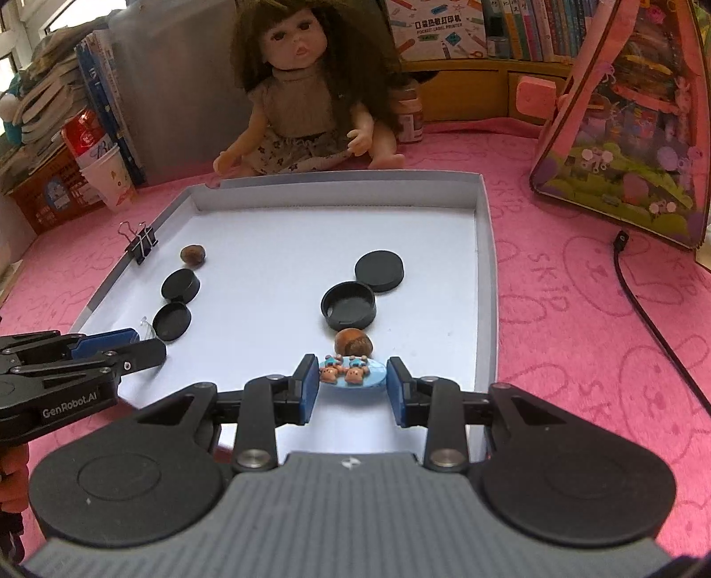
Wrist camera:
Find a pink bunny-print cloth. Give the pixel, then the depth in metres.
(577, 311), 0.177 metres
How far is point (77, 241) located from point (445, 24)? Use a full sentence.
distance from point (77, 241) to point (445, 24) is roughly 0.627 metres
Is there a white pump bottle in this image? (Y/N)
N
Compute the depth of the doll near (302, 93) in camera coordinates. Use a full sentence.
In this image, the depth of the doll near (302, 93) is roughly 0.308 metres.
Of point (221, 145) and point (204, 227), which lies nearer to the camera? Use a full sentence.
Weighing point (221, 145) against point (204, 227) for camera distance, the nearer is point (204, 227).
